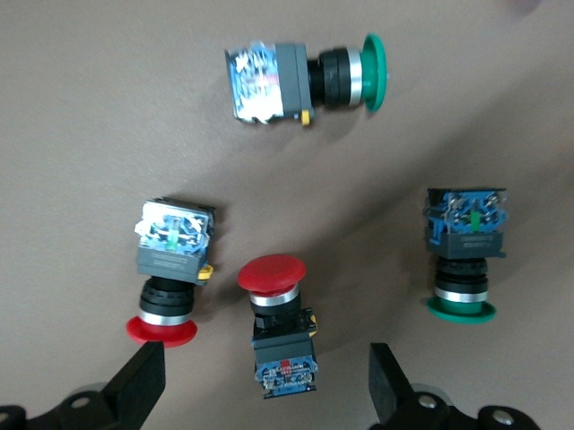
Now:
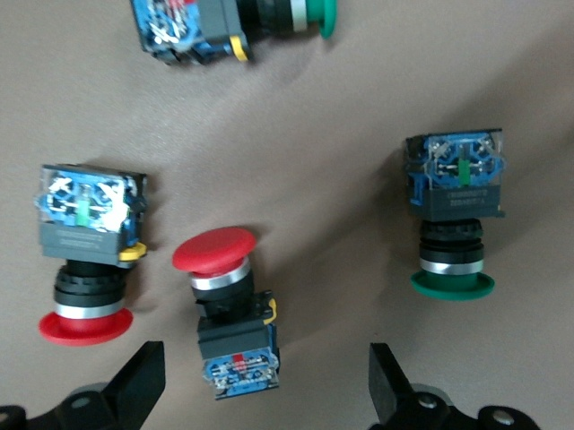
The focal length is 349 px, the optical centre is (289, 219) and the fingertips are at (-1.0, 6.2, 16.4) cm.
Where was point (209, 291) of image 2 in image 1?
[266, 307]
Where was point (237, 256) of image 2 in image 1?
[291, 281]
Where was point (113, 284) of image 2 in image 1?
[188, 298]
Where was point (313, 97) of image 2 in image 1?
[354, 153]
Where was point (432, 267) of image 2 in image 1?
[445, 295]
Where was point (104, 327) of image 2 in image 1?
[177, 333]
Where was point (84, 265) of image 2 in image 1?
[167, 281]
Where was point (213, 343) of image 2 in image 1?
[267, 350]
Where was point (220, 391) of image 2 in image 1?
[267, 391]
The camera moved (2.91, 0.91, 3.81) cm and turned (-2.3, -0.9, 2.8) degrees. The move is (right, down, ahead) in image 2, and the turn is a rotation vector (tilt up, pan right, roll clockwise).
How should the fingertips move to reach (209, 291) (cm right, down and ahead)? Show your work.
In image 1: (266, 307)
Lens distortion: small
With the camera's turn undone = (266, 307) rotated by (2.3, 0.9, -2.8) degrees = (276, 293)
Parallax in x = 276 - 209 = 67 px
Pixels from centre = 276 - 289 = -13 px
Depth = (focal length * move right - pixels from centre * move ahead) / parallax = (349 * 2.91 - (-13) * 3.81) / 67 = (1015.59 - (-49.53)) / 67 = 1065.12 / 67 = 15.9 cm
Right of the camera = (x - centre x) * depth / focal length = (209 - 289) * 15.9 / 349 = -3.6 cm
Down from the camera = (y - centre y) * depth / focal length = (291 - 219) * 15.9 / 349 = 3.3 cm
Offset = (right, down, depth) - fingertips = (-3.6, 3.3, 15.9) - (-1.0, 6.2, 16.4) = (-2.6, -2.9, -0.5) cm
Between the fingers? no
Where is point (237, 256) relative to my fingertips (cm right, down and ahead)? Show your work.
In image 1: (291, 281)
Lens distortion: small
With the camera's turn undone = (291, 281) rotated by (2.3, 0.9, -2.8) degrees = (299, 266)
Parallax in x = 299 - 237 = 62 px
Pixels from centre = 299 - 289 = 10 px
Depth = (focal length * move right - pixels from centre * move ahead) / parallax = (349 * 2.91 - 10 * 3.81) / 62 = (1015.59 - 38.1) / 62 = 977.49 / 62 = 15.8 cm
Right of the camera = (x - centre x) * depth / focal length = (237 - 289) * 15.8 / 349 = -2.4 cm
Down from the camera = (y - centre y) * depth / focal length = (256 - 219) * 15.8 / 349 = 1.7 cm
Offset = (right, down, depth) - fingertips = (-2.4, 1.7, 15.8) - (-1.0, 6.2, 16.4) = (-1.4, -4.5, -0.6) cm
Between the fingers? no
